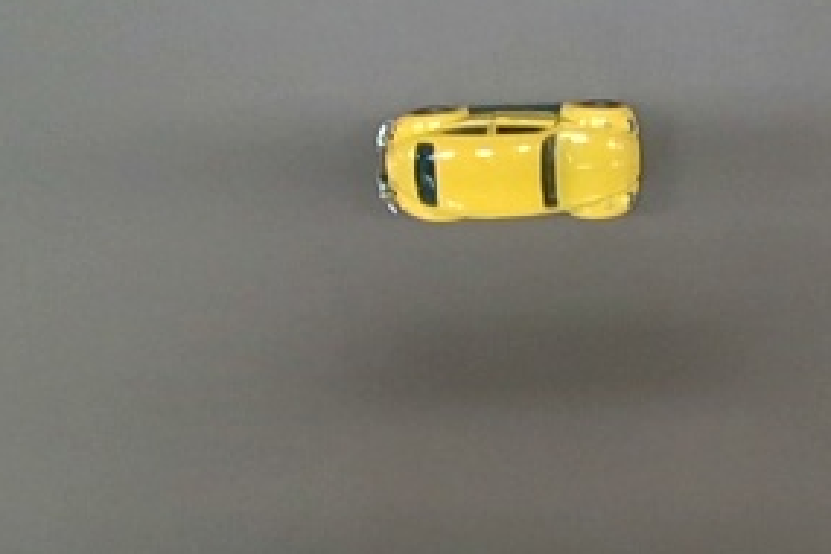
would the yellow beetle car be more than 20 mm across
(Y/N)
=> Y.
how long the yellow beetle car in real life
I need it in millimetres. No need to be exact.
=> 107 mm.
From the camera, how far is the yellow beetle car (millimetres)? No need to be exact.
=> 454 mm.
